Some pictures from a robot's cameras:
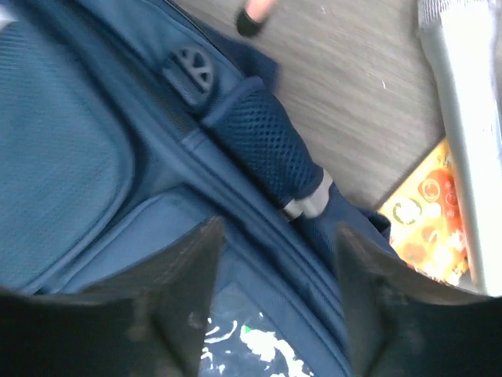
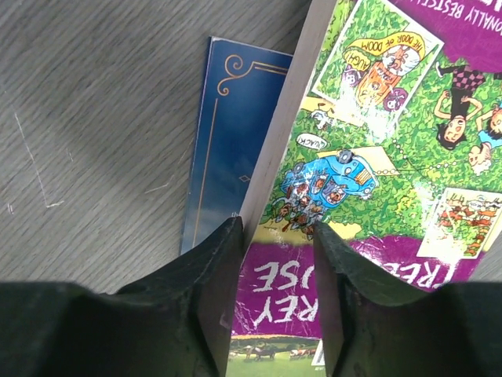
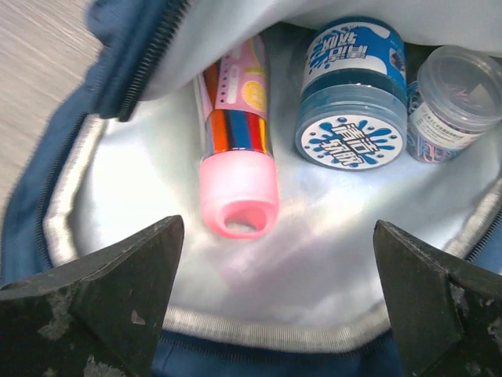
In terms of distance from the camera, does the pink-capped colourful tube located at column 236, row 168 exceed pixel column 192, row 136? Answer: No
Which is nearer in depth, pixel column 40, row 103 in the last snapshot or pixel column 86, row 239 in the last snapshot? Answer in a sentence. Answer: From the camera's viewpoint, the closer of pixel column 40, row 103 in the last snapshot and pixel column 86, row 239 in the last snapshot is pixel column 86, row 239 in the last snapshot.
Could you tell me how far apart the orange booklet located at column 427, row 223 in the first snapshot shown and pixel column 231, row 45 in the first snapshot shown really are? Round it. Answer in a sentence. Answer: The distance of the orange booklet located at column 427, row 223 in the first snapshot shown from pixel column 231, row 45 in the first snapshot shown is about 19 centimetres.
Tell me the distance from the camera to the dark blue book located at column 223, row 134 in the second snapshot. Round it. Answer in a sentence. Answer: The distance from the camera to the dark blue book located at column 223, row 134 in the second snapshot is 15 centimetres.
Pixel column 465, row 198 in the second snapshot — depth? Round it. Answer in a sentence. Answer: The range from the camera to pixel column 465, row 198 in the second snapshot is 15 centimetres.
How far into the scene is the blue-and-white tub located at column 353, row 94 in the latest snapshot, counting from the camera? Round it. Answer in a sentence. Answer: The depth at the blue-and-white tub located at column 353, row 94 in the latest snapshot is 17 centimetres.
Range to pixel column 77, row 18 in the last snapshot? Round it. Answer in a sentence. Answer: Relative to the camera, pixel column 77, row 18 in the last snapshot sits at a depth of 37 centimetres.
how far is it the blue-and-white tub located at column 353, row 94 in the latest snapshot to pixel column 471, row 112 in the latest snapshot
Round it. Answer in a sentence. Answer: The real-world distance between the blue-and-white tub located at column 353, row 94 in the latest snapshot and pixel column 471, row 112 in the latest snapshot is approximately 7 centimetres.
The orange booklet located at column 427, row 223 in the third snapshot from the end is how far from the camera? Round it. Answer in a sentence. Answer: Seen from the camera, the orange booklet located at column 427, row 223 in the third snapshot from the end lies at a depth of 24 centimetres.
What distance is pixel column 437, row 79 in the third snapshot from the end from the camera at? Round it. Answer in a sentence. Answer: The distance between the lens and pixel column 437, row 79 in the third snapshot from the end is 22 centimetres.
